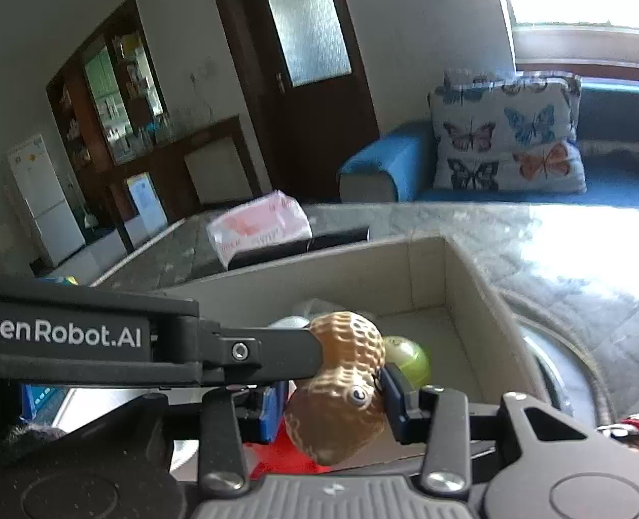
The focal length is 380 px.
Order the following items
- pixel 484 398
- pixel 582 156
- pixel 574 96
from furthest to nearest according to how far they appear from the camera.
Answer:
pixel 582 156 > pixel 574 96 > pixel 484 398

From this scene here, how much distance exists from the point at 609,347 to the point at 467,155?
1328 mm

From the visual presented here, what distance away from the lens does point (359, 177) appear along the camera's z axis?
1.262 meters

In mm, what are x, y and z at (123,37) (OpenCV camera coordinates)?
(-1745, -1986, 2587)

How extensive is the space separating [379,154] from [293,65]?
1490mm

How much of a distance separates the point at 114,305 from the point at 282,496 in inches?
1.90

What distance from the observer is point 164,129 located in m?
2.514

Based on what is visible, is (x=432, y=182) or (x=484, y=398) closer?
(x=484, y=398)

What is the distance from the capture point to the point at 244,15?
2.149m

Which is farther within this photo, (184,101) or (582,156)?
(184,101)

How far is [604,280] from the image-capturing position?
276 mm

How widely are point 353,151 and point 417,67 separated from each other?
2.383 feet

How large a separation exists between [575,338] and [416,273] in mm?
141

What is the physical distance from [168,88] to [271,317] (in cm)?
288.1

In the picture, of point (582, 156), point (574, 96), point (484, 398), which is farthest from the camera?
point (582, 156)

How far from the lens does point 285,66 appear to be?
7.736ft

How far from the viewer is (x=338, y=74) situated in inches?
85.16

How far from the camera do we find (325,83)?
2.192 meters

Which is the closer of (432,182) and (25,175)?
(432,182)

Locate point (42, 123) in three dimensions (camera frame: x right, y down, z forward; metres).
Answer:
(-3.401, -1.719, 3.485)

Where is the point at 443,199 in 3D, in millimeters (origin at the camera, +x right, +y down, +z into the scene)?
(450, -223, 1315)

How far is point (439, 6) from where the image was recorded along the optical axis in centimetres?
147.7

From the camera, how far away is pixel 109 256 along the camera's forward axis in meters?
3.240
